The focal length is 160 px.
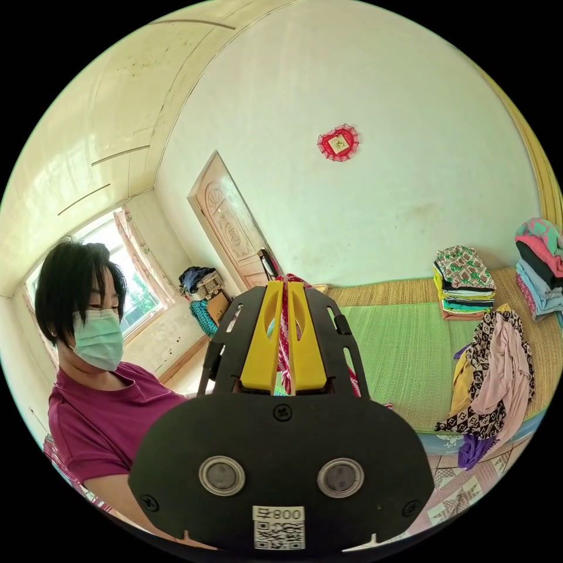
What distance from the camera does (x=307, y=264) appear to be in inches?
74.68

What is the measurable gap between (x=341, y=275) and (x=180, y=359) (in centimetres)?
380.5

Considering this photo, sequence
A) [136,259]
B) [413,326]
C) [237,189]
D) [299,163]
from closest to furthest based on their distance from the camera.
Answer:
[413,326] → [299,163] → [237,189] → [136,259]

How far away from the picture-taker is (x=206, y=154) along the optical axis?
1683 mm

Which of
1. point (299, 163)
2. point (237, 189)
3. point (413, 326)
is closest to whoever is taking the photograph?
point (413, 326)

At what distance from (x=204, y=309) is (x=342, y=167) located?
3.141 m

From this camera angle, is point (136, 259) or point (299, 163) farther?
point (136, 259)

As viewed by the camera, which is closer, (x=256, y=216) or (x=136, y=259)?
(x=256, y=216)

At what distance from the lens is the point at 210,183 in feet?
6.675

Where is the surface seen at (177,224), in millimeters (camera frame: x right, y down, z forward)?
(-2376, -1417, 3123)

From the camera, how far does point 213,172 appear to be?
1857mm

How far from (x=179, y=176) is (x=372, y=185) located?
3069mm

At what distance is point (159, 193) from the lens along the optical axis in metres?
2.873

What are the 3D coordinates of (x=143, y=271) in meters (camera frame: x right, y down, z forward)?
(-2.971, -0.315, 2.755)

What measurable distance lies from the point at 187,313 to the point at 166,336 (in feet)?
2.456

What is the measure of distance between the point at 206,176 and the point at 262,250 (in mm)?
1496

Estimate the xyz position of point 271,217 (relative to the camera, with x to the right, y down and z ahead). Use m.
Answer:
(-0.111, -0.804, 1.796)

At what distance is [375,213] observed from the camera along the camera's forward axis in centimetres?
116.8

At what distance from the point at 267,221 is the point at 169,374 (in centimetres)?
383.5

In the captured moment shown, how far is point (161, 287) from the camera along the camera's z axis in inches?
118.94

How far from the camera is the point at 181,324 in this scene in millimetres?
3311

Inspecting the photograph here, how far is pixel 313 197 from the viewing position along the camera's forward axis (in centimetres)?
140.0

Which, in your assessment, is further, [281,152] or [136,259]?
[136,259]
